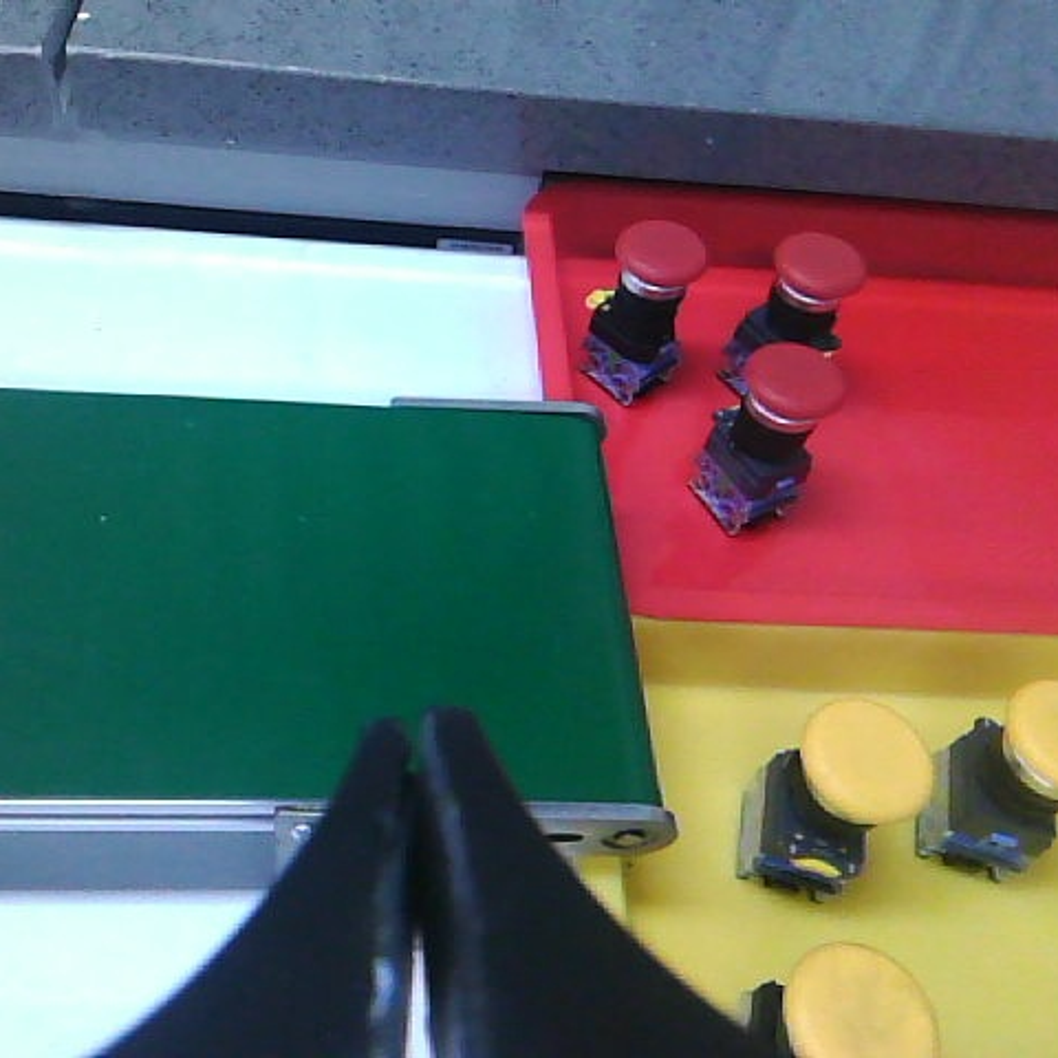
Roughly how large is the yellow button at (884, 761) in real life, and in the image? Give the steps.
Physical span ≈ 3.6 cm
Edge pixels: (803, 761), (931, 761)
Span in the image = 931 - 803 = 128 px
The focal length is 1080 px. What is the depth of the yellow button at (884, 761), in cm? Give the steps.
Distance from the camera = focal length × physical span / span in the image = 1080 × 3.6 / 128 = 30.4 cm
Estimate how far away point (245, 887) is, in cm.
34.8
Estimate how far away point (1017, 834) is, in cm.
34.8
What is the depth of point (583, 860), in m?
0.335
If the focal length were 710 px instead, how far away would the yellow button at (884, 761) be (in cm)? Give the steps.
Distance from the camera = focal length × physical span / span in the image = 710 × 3.6 / 128 = 20.0 cm
